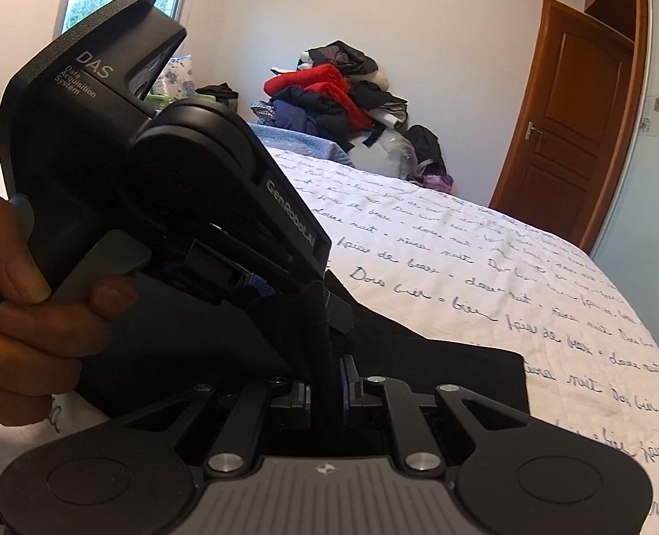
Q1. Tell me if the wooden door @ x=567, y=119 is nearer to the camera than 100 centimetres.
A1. no

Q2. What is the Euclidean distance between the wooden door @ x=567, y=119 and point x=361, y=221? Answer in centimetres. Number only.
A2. 232.4

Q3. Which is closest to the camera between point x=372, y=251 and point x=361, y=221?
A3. point x=372, y=251

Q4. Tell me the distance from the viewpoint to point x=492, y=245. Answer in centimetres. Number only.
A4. 49.7

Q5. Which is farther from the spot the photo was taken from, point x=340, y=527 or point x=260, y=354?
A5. point x=260, y=354

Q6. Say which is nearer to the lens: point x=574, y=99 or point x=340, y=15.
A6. point x=574, y=99

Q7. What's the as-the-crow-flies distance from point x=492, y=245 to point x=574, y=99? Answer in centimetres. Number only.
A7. 223.3

